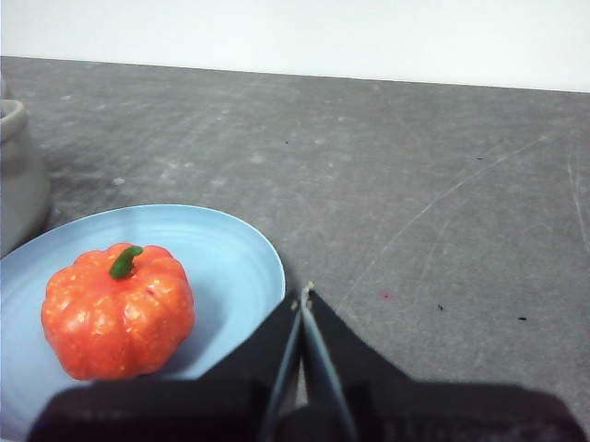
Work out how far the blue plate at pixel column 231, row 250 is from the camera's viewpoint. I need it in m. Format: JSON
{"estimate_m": 0.322}

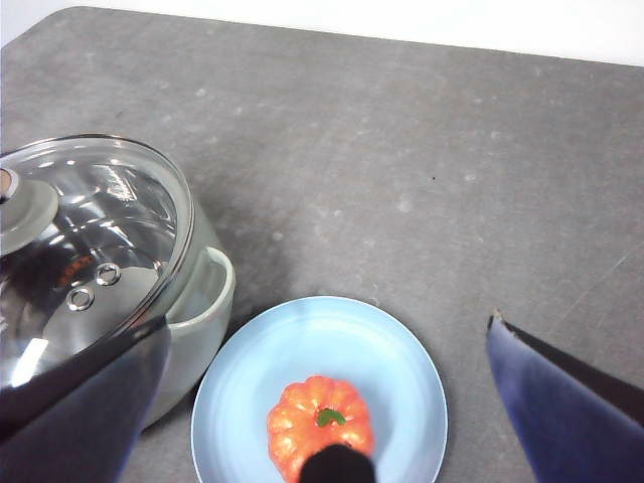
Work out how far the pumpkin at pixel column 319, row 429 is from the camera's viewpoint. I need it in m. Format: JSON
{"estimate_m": 0.314}

